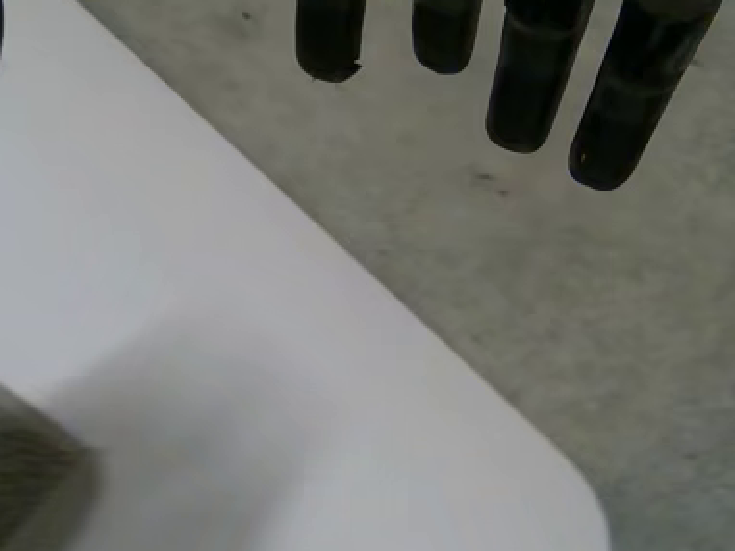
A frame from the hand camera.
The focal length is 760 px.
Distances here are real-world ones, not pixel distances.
the spot at (70, 41) / the spot at (331, 209) distance	215 mm.
depth of the spot at (580, 482)	579 mm.
the spot at (418, 397) → the spot at (580, 482) length	177 mm.
real distance the spot at (79, 498) to the spot at (320, 532)	113 mm.
depth reading for the spot at (418, 397)	486 mm.
camera depth of the spot at (320, 532)	322 mm.
